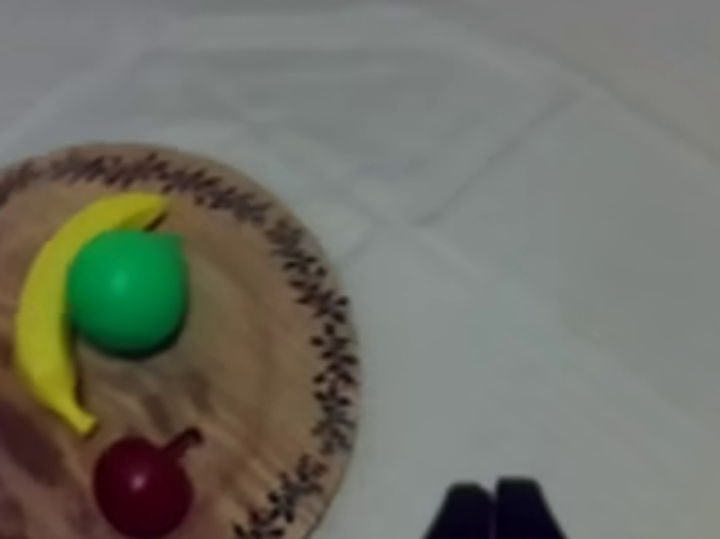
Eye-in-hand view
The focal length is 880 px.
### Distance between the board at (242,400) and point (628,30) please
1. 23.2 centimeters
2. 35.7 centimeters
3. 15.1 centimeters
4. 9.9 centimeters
2.

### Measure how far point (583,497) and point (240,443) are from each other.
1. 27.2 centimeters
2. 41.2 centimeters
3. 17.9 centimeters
3.

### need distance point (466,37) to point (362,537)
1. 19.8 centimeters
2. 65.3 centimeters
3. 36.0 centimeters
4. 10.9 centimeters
3.

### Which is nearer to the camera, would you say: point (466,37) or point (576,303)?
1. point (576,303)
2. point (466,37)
1.

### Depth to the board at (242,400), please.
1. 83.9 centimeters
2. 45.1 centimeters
2.

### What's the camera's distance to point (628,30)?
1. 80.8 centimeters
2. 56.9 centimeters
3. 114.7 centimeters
2.

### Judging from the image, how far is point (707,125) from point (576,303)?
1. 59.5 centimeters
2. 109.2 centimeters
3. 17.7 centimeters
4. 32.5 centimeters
3.

